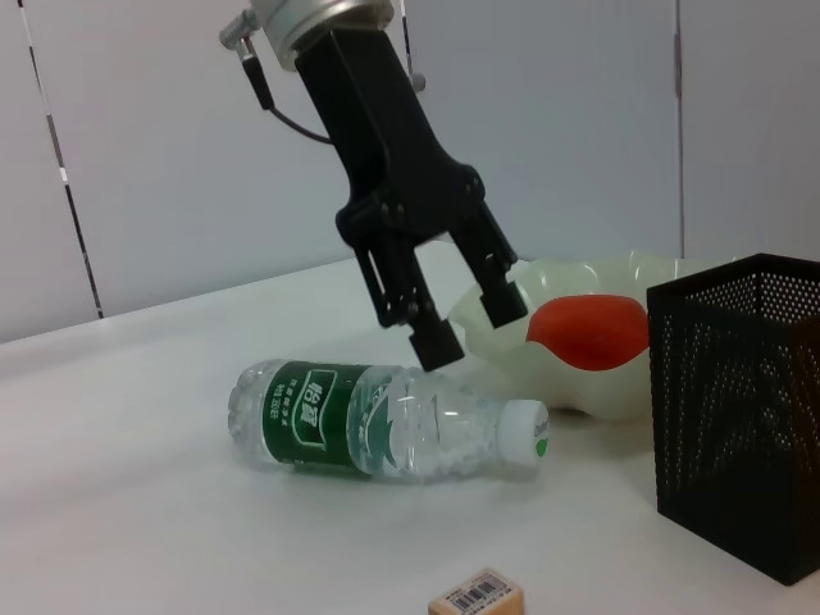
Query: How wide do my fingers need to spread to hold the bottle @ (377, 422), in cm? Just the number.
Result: 5.8
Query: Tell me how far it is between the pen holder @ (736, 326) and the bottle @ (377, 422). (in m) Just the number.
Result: 0.184
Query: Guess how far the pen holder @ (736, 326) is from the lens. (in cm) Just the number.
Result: 29.3
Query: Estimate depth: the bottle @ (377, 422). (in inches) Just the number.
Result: 15.7
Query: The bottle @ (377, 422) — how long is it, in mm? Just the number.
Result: 179
